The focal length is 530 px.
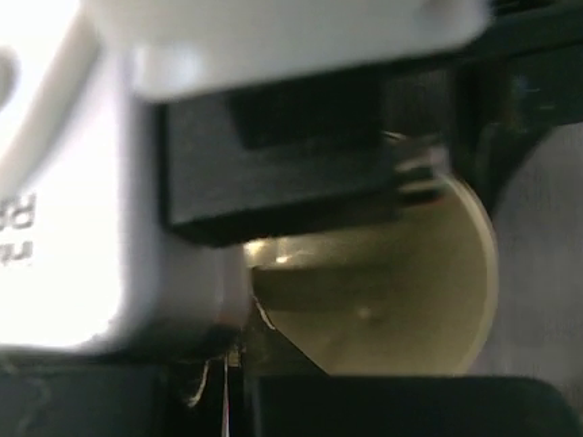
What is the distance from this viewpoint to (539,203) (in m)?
0.20

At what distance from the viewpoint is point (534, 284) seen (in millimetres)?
199

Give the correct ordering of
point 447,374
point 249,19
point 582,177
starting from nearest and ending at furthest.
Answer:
point 249,19 < point 447,374 < point 582,177

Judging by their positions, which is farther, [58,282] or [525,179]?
[525,179]

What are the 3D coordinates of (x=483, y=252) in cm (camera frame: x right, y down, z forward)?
(4.7, 0.8, 13.6)

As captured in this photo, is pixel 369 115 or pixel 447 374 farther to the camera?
pixel 447 374

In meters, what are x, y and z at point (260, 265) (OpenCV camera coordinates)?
(-0.009, 0.014, 0.151)

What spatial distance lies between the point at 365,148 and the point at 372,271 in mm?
111

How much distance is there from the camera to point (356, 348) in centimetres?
14.6

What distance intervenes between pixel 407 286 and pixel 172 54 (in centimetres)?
11.8

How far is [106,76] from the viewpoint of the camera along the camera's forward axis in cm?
3.6

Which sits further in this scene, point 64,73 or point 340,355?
point 340,355

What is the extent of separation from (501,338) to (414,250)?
86mm

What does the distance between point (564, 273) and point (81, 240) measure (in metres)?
0.20

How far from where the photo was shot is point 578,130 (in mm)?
190

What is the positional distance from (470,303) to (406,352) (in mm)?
21

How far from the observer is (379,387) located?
0.04 m

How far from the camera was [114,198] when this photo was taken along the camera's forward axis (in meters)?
0.04

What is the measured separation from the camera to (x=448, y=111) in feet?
0.65

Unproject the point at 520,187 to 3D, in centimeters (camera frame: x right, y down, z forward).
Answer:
(8.1, -1.1, 19.6)

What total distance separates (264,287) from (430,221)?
0.05 m

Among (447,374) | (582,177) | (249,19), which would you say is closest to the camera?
(249,19)

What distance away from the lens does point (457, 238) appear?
137mm
